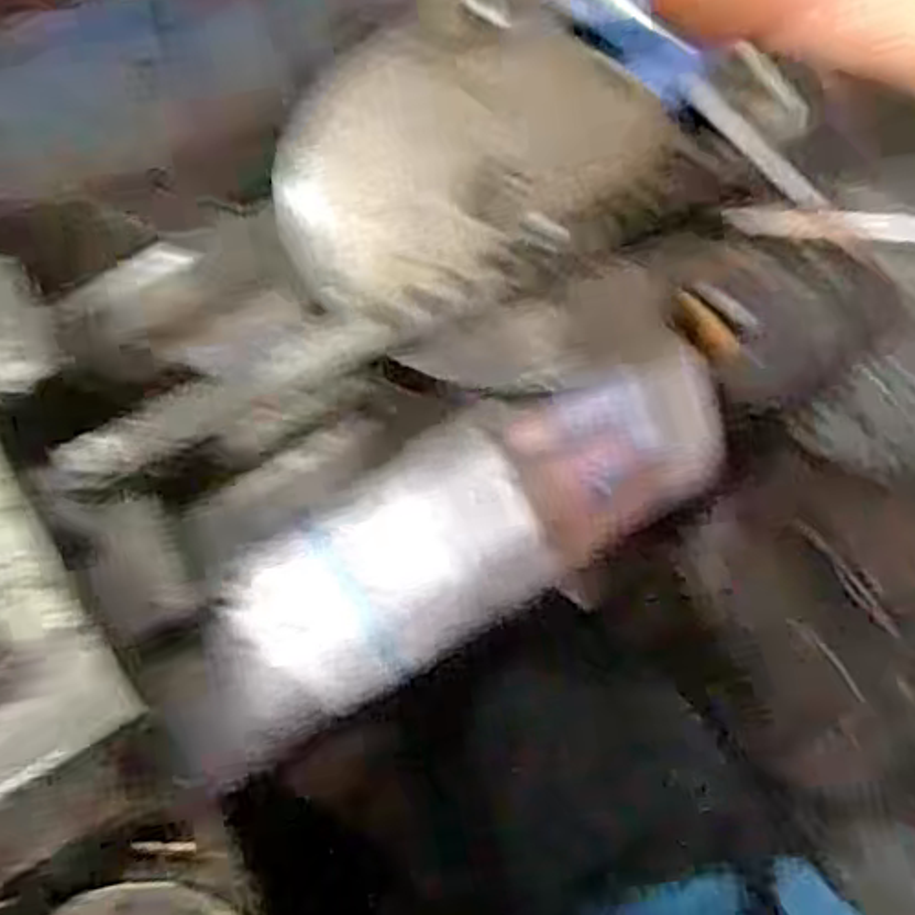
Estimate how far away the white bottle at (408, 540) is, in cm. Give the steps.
Edges: (161, 717), (709, 374)
Actual span ≈ 35.1 cm
Span in pixels = √((709 - 161)² + (717 - 374)²) = 646 px
Focal length ≈ 1090 px
Depth = focal length · actual span / span in pixels = 1090 · 35.1 / 646 = 59.2 cm
